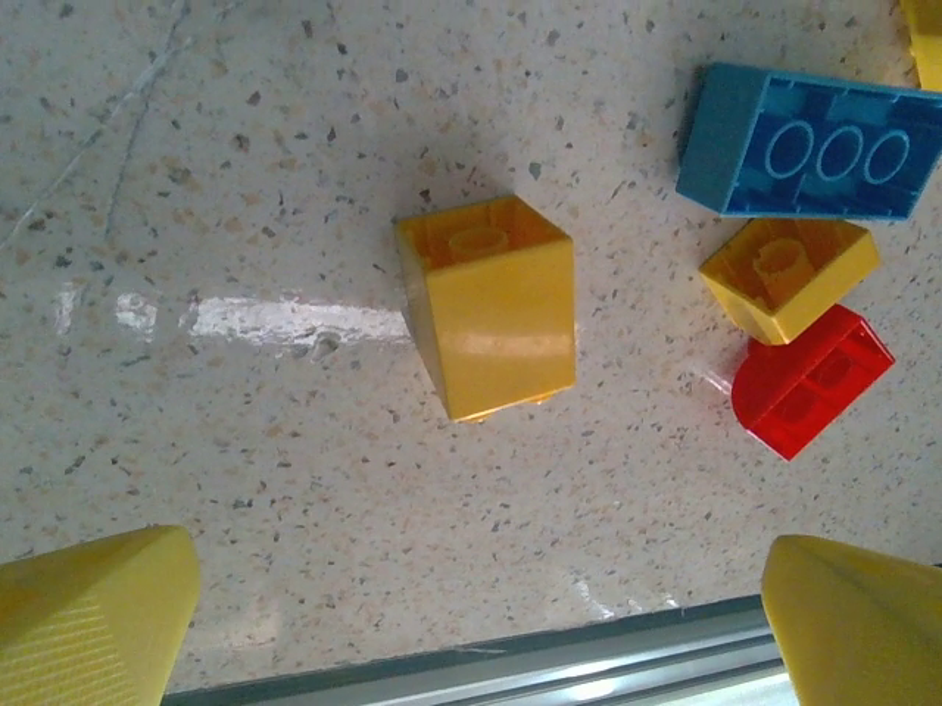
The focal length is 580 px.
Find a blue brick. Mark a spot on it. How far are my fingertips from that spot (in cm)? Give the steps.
Where the fingertips would meet: pixel (478, 562), depth: about 9.3 cm
Blue brick: pixel (797, 146), depth: about 13.5 cm
Forward = object depth - fingertip depth = 13.5 - 9.3 = 4.2 cm
Right of the fingertips: about 7.6 cm
Down from the fingertips: about -8.3 cm
Total distance = sqrt(forward^2 + right^2 + down^2) = sqrt(4.2^2 + 7.6^2 + (-8.3)^2) = 12.0 cm
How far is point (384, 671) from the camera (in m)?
0.25
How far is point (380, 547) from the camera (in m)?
0.19
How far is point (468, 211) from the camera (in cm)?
13.6
